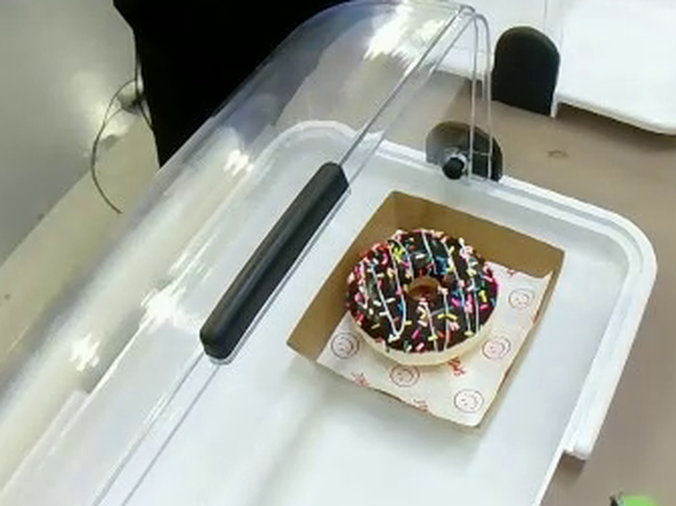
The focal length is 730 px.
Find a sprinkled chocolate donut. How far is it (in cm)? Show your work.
Position in the image: (420, 289)
Edge pixels: (372, 246), (471, 344)
Apparent size = √((471 - 372)² + (344 - 246)²) = 139 px
Actual size ≈ 9.0 cm
Distance = focal length · actual size / apparent size = 730 · 9.0 / 139 = 47.3 cm
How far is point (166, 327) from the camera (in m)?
0.28
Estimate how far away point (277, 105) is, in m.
0.36
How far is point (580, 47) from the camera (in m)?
0.63
